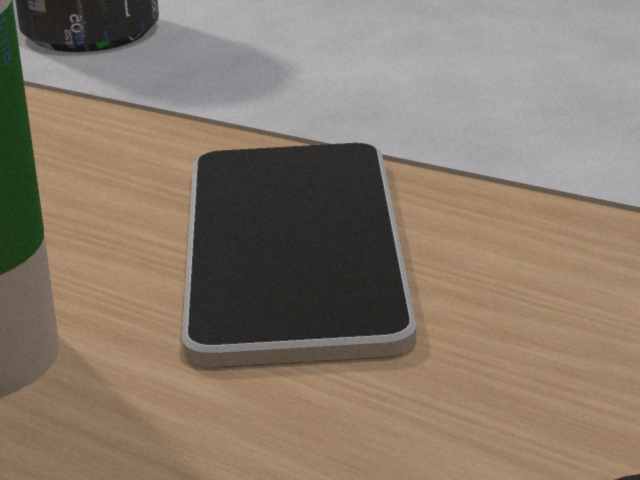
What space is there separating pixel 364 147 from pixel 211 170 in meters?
0.061

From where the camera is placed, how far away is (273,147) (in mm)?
608

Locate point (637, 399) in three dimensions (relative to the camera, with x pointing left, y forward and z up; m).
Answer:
(-0.093, 0.455, -0.046)

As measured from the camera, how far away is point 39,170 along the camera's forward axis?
61.8 centimetres

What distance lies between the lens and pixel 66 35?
0.720 metres

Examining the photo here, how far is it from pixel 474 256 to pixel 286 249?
0.065m

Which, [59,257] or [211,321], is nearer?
[211,321]

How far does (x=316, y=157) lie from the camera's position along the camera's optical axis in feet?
1.960

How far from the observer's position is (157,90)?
683 millimetres

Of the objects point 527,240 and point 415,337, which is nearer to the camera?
point 415,337

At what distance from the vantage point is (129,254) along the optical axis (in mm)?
550

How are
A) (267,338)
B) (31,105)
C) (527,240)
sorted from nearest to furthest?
(267,338) → (527,240) → (31,105)

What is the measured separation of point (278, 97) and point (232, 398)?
232 millimetres

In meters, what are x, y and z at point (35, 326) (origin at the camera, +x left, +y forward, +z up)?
(0.086, 0.472, -0.026)

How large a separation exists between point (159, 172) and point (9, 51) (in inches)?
6.91

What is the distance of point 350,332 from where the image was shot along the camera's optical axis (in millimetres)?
479

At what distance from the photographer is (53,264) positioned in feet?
1.790

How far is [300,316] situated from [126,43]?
28.5cm

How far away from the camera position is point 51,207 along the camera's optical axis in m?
0.587

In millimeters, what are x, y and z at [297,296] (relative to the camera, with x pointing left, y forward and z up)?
(7, 501, -18)

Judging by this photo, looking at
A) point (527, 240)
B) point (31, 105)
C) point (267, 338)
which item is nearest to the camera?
point (267, 338)

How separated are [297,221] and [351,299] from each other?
0.197 ft
